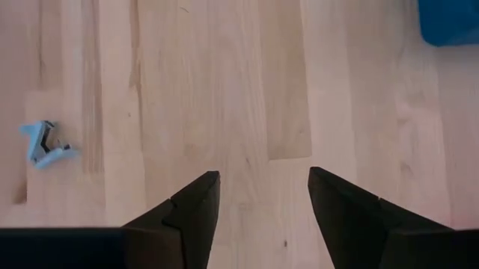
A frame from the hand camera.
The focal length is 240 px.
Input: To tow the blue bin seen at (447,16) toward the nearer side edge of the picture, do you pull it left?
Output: no
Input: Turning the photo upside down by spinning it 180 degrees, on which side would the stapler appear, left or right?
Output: right
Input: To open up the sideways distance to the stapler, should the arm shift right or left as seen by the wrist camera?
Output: right
